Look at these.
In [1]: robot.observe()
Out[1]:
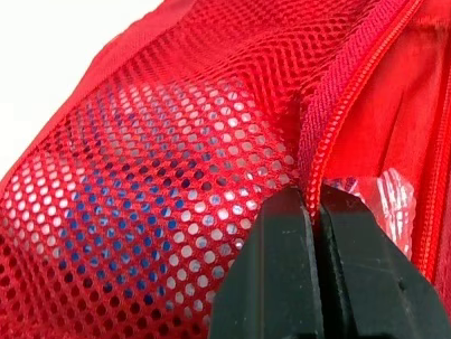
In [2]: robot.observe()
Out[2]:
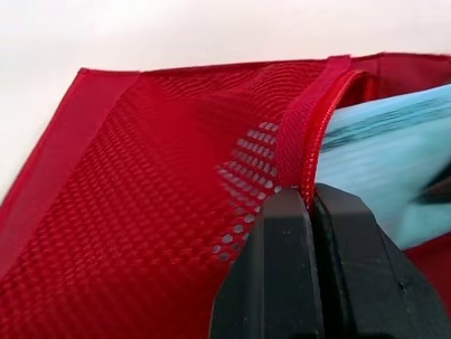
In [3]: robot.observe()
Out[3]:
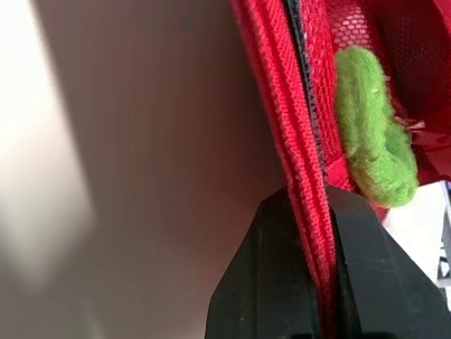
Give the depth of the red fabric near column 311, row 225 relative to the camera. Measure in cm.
About 6.4 cm

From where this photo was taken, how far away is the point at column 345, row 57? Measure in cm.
About 16.1 cm

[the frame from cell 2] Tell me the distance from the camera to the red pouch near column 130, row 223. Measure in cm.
About 16.9 cm

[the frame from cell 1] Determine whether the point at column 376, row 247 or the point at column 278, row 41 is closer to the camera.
The point at column 376, row 247

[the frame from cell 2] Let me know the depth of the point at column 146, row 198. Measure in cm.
About 17.6 cm

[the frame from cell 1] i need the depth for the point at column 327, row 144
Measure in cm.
About 9.4 cm

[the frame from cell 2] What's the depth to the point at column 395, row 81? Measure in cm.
About 19.0 cm

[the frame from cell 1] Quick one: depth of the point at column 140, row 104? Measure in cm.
About 13.4 cm

